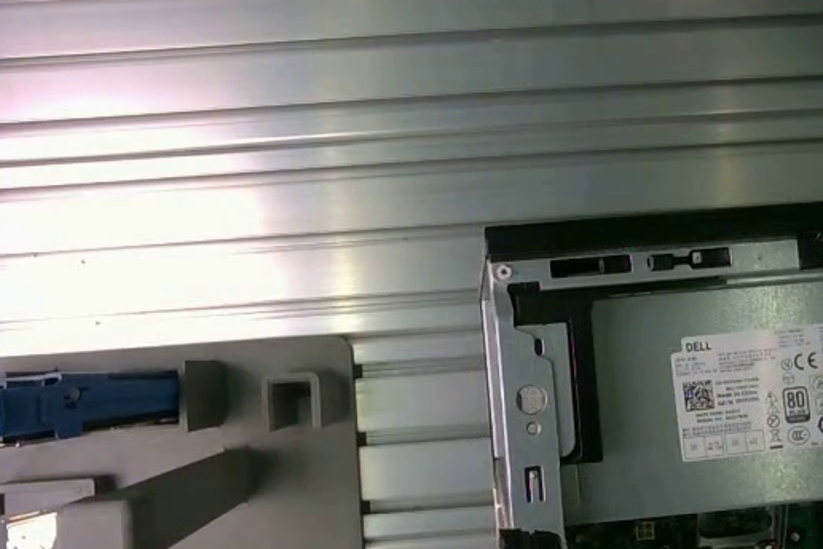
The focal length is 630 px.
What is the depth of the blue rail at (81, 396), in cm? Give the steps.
Actual size: about 2.4 cm
Edge pixels: (80, 374), (84, 433)
Size in the image = sqrt((84 - 80)^2 + (433 - 374)^2) = 59 px
Distance = focal length * actual size / size in the image = 630 * 2.4 / 59 = 25.6 cm
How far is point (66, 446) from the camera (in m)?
0.36
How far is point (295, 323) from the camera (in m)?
0.37
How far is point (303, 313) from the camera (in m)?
0.37
